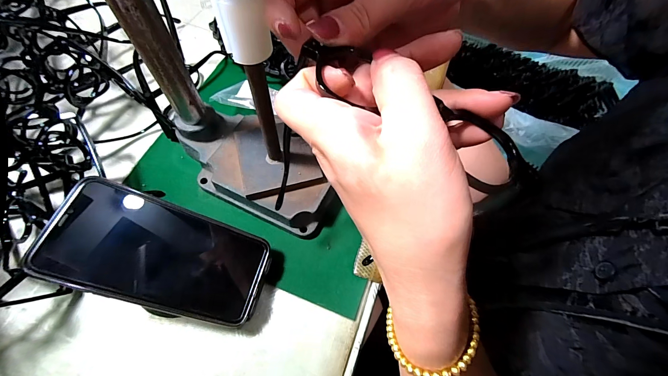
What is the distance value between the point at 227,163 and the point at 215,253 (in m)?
0.10

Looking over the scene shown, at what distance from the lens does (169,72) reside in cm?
25.3

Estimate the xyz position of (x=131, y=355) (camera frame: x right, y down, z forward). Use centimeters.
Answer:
(-17.6, 14.5, 25.0)

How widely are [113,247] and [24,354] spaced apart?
141 millimetres

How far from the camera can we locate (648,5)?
20.4 centimetres

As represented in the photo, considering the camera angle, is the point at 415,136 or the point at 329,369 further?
the point at 329,369

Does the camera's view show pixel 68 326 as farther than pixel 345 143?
Yes

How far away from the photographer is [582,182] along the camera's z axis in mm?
212

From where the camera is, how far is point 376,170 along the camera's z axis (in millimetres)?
114

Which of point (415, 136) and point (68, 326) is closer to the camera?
point (415, 136)

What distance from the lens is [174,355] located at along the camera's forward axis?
0.25m

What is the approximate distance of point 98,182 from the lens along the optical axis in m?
0.23

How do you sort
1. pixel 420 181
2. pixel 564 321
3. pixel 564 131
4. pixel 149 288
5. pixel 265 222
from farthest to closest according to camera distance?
pixel 564 131
pixel 265 222
pixel 149 288
pixel 564 321
pixel 420 181

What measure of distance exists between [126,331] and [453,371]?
0.899 ft

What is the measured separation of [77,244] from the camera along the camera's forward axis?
0.686ft

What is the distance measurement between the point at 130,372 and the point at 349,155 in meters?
0.28

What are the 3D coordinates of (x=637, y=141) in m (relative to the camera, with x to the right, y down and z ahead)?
(0.193, -0.030, 0.184)

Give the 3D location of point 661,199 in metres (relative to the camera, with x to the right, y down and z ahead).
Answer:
(0.182, 0.006, 0.160)

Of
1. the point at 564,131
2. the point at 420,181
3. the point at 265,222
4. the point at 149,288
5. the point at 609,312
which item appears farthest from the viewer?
the point at 564,131

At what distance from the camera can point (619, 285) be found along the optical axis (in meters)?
0.17

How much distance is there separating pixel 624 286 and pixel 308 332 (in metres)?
0.23

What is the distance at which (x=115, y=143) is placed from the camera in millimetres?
343

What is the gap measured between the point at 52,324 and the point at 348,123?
32.8cm
